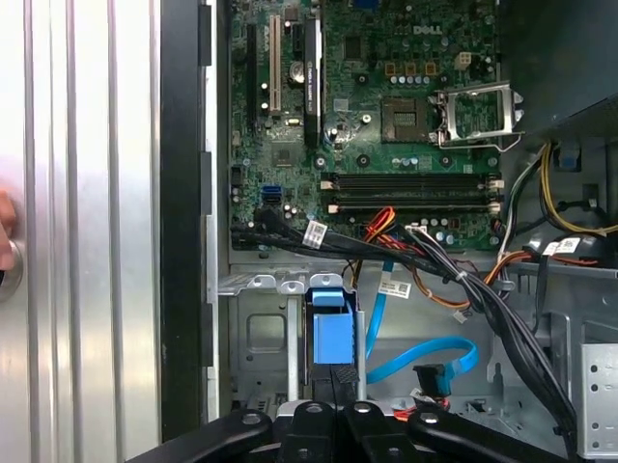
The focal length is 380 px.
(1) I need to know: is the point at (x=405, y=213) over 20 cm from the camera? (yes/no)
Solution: yes
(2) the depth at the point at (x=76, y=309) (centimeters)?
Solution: 36.0
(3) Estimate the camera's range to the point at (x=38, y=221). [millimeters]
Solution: 360
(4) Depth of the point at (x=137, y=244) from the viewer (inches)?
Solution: 14.2
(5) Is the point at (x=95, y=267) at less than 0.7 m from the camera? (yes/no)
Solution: yes
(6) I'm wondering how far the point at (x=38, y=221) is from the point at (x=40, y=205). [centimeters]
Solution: 1.5
